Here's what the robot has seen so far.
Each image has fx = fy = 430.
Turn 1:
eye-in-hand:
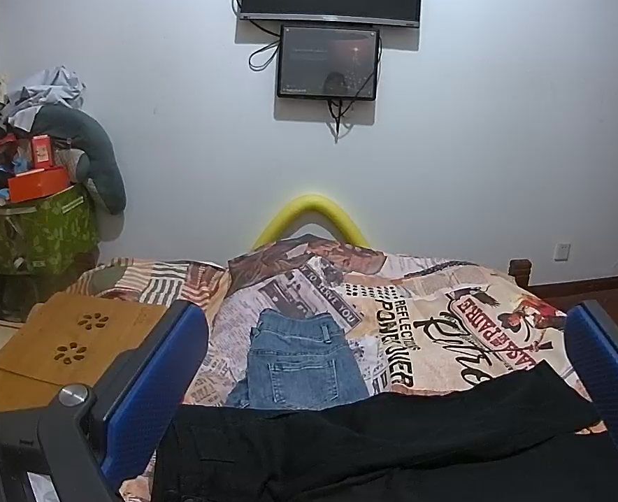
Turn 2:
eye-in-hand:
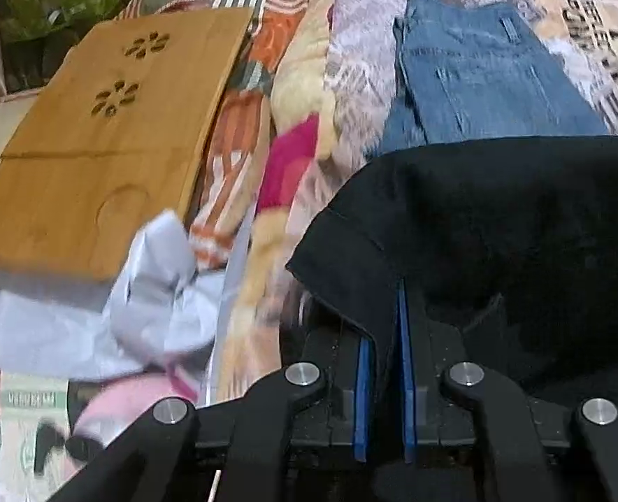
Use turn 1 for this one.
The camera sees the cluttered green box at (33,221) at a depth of 1380 mm.
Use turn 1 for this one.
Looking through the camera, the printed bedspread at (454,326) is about 857 mm away.
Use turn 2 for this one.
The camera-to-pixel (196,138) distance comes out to 476 mm.
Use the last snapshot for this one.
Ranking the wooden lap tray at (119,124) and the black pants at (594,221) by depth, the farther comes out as the wooden lap tray.
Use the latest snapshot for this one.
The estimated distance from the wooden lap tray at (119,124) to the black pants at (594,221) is 531 mm.
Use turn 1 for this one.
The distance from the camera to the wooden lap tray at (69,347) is 804 mm.
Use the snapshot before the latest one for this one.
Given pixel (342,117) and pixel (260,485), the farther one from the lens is pixel (342,117).
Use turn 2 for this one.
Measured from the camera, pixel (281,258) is 282 mm away.
